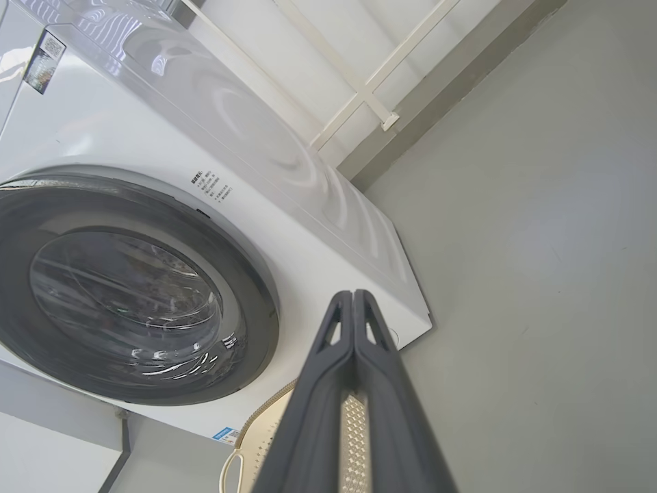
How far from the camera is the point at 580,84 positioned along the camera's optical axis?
66.1 centimetres

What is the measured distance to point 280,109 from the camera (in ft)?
3.530

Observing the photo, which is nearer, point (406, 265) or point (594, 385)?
point (594, 385)

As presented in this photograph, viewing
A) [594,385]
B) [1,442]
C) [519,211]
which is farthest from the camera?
[1,442]

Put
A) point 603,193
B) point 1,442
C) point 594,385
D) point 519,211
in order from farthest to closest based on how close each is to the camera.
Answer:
point 1,442, point 519,211, point 603,193, point 594,385

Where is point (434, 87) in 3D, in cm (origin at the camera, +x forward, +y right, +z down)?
(105.0, 34.2, -51.3)

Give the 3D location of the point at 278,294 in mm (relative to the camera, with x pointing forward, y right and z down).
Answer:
(537, -78, 76)

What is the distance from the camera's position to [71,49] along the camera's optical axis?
1.134 feet

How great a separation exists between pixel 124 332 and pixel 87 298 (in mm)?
79

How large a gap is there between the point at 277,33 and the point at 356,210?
0.657 m

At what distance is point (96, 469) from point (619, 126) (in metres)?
2.109

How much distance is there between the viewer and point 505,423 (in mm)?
414

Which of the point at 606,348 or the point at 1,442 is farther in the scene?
the point at 1,442

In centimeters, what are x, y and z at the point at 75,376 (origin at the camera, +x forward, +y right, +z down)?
(55.9, -42.4, 21.9)

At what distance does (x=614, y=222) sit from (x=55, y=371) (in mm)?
889

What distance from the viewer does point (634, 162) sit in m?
0.466

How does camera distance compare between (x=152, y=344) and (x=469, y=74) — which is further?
(x=469, y=74)

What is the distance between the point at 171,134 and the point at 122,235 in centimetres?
15.1

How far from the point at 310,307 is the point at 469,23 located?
1054 mm

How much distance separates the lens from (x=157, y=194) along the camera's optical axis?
1.342 ft

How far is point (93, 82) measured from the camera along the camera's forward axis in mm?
363

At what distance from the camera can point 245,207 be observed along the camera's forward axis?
0.452 m

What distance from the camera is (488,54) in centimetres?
100.5
